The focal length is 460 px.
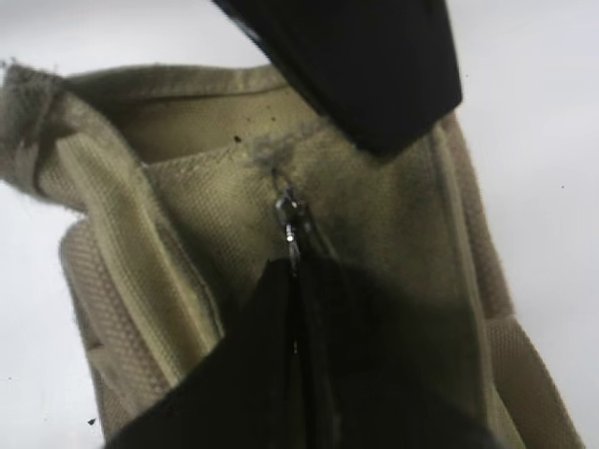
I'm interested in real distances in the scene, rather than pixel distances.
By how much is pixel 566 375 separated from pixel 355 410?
0.317 m

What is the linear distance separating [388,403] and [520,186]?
0.286m

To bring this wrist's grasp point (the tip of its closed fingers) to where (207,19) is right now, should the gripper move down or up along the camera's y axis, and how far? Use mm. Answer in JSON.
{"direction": "up", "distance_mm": 154}

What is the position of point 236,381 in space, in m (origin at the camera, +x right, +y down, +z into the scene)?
(-0.010, 0.027, 0.071)

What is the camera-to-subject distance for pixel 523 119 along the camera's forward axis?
0.317 metres

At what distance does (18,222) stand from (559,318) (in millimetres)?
362

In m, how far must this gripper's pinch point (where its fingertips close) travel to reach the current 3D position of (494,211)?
0.230

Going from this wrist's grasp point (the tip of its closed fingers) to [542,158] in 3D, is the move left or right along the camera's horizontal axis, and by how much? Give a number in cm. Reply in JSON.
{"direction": "right", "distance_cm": 16.5}

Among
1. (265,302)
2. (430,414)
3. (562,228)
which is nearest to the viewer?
(430,414)

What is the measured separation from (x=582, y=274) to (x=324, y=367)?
31.0 cm

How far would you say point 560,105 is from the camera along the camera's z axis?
0.320 metres

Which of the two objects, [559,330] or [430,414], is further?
[559,330]

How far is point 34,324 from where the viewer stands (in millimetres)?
286

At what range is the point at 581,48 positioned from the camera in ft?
1.069

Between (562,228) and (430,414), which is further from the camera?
(562,228)

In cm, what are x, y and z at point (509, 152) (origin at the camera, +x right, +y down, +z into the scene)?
(14.1, -3.8, 31.4)

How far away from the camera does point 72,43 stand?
0.311m

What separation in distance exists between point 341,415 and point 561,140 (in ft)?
1.040

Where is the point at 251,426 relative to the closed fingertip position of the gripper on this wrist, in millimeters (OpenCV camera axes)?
(-5, 2, -62)

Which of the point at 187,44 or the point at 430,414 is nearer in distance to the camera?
the point at 430,414

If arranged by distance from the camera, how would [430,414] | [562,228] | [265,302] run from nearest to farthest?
1. [430,414]
2. [265,302]
3. [562,228]

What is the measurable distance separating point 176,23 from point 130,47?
0.114ft

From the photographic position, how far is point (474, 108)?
31.7 cm

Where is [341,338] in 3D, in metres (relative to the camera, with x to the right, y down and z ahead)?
(0.007, 0.024, 0.083)

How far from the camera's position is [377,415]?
0.199ft

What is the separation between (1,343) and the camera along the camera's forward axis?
0.282 meters

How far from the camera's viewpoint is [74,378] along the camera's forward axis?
0.926ft
